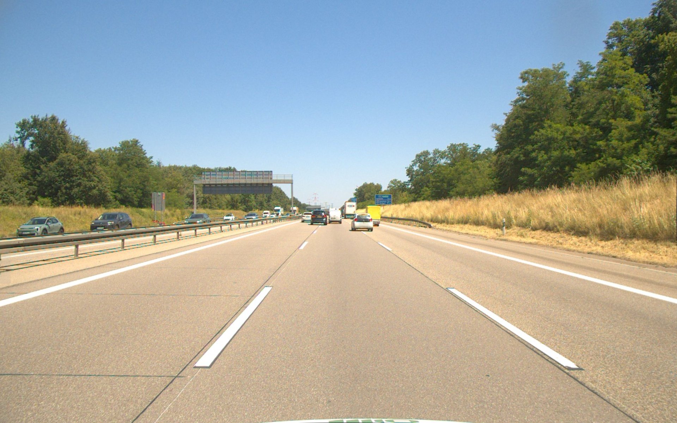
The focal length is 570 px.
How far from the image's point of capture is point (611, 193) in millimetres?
29581

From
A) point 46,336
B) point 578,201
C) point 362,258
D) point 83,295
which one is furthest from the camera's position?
point 578,201

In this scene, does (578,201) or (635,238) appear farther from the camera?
(578,201)

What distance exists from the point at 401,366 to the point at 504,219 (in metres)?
36.2

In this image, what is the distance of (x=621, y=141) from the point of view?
46.7 meters

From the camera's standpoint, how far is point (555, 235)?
1171 inches

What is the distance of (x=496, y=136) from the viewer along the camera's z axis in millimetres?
69710

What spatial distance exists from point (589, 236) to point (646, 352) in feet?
70.1

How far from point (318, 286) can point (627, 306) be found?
18.4 feet

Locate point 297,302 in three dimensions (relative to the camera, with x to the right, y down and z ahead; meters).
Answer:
(-0.77, 1.49, 9.44)

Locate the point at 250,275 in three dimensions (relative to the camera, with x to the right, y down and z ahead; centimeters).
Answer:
(-217, 150, 1323)

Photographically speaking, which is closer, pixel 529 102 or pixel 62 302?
pixel 62 302

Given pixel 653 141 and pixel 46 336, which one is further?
pixel 653 141

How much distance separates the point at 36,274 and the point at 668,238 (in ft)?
66.6

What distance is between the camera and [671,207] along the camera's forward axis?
21.2 meters

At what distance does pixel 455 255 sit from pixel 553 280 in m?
7.05

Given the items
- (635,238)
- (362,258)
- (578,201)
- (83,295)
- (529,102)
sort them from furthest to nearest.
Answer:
(529,102), (578,201), (635,238), (362,258), (83,295)

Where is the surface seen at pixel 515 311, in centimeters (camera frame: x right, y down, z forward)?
(263, 151, 872)

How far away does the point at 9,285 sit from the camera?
11.3m

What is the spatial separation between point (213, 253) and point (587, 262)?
12463mm

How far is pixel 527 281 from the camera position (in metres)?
12.6

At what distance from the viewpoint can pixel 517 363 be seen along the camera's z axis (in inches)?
226

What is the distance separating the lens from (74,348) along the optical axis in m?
6.26
